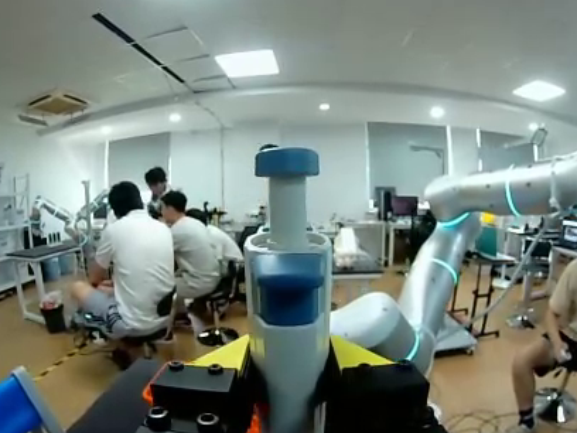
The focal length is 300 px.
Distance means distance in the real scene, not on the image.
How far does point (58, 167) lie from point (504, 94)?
7.51 m

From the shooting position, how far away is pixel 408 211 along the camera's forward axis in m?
5.07

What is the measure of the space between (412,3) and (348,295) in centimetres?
286.0

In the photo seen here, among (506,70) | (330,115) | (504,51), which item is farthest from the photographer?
(330,115)

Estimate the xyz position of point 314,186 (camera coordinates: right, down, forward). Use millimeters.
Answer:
(464, -539, 5302)

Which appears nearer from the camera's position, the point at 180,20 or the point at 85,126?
the point at 180,20

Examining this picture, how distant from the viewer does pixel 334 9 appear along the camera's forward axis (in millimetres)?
1892

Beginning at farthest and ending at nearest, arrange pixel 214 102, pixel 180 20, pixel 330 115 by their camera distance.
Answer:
pixel 330 115, pixel 214 102, pixel 180 20

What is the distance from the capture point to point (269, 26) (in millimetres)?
2155

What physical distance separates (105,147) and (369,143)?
5.51 metres

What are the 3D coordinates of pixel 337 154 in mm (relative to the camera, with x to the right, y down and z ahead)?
(872, -1103, 5260)

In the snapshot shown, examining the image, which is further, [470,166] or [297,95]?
[470,166]

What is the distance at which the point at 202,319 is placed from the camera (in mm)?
2759

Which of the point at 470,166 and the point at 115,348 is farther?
the point at 470,166

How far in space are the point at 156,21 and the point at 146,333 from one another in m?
2.23

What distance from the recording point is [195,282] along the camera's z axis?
2.25 m

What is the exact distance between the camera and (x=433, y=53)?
246.3 cm

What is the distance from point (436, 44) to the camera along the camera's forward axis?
2.26m

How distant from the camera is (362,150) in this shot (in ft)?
17.20

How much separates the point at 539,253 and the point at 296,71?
3334mm

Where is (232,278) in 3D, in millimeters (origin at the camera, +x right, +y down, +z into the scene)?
(-475, 524, 2495)

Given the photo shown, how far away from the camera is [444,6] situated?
162.2 centimetres

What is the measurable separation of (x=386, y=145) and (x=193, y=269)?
4325mm
